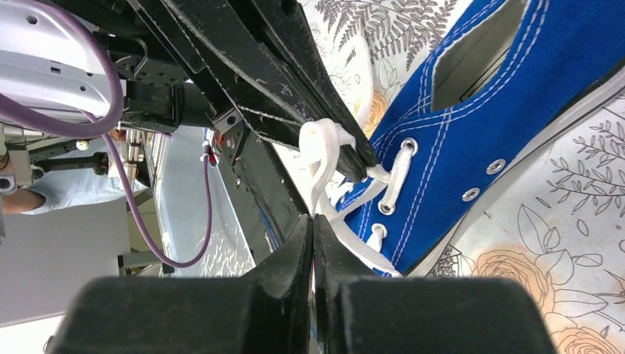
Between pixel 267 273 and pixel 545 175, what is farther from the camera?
pixel 545 175

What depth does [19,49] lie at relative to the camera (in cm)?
24.3

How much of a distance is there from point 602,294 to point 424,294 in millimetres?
162

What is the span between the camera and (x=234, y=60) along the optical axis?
13.7 cm

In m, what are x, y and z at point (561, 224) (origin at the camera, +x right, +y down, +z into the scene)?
(0.118, 0.021, 0.151)

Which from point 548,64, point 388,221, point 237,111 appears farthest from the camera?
point 237,111

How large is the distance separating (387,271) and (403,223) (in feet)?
0.093

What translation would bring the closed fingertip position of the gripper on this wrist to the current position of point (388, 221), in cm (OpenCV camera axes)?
(4.0, 0.4, 2.2)

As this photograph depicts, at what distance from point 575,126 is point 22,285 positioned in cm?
273.6

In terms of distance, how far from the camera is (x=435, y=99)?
0.492 ft

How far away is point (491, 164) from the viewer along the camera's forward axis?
0.441 ft

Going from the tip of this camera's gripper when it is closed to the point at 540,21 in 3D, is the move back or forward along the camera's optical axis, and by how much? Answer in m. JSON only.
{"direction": "back", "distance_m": 0.049}

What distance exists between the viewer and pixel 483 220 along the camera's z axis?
18.1 cm

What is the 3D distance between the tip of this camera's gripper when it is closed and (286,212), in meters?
0.205

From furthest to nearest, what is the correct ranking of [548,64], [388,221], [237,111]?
[237,111] → [388,221] → [548,64]

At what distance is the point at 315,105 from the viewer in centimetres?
14.5

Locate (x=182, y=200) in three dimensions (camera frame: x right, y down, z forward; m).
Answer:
(-0.296, 0.044, 0.707)

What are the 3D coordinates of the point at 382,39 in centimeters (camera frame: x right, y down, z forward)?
(5.1, -10.7, 24.0)

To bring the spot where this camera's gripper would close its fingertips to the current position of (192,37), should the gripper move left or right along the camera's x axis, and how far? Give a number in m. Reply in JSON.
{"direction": "left", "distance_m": 0.055}

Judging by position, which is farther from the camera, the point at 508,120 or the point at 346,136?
the point at 346,136

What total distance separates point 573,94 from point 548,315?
107 mm

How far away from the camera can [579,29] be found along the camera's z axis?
0.101m

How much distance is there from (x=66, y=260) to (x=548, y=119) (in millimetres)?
2687

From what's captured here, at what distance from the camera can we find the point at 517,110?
0.386 ft

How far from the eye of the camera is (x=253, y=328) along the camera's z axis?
33mm

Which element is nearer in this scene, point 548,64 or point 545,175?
point 548,64

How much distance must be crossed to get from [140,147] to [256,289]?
1.442 metres
